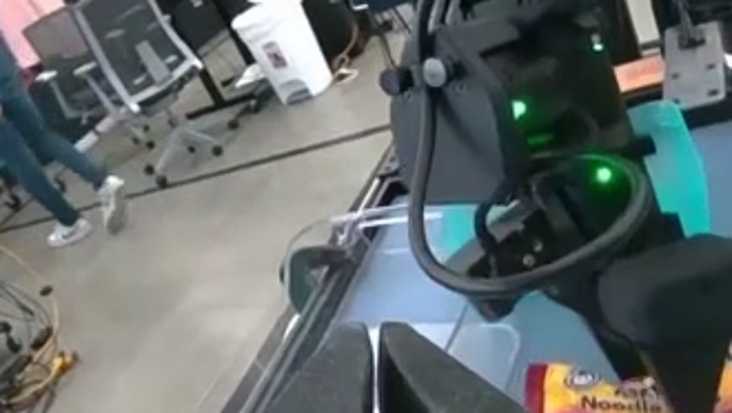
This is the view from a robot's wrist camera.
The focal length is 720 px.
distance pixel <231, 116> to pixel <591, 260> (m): 4.5
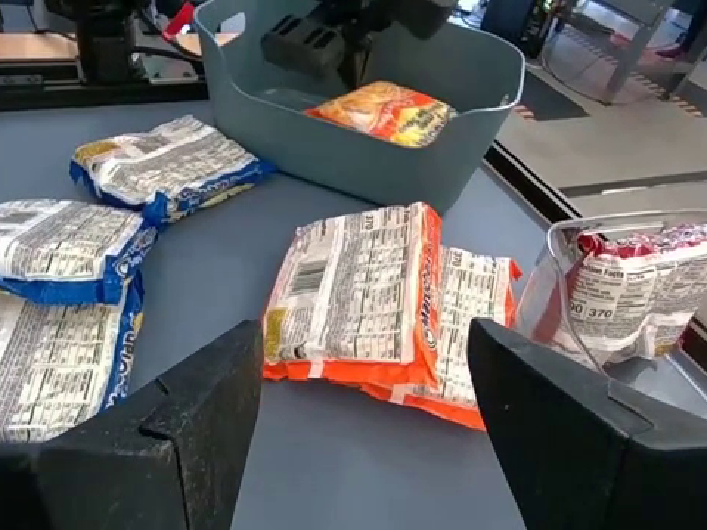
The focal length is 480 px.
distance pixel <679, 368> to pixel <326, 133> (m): 0.3
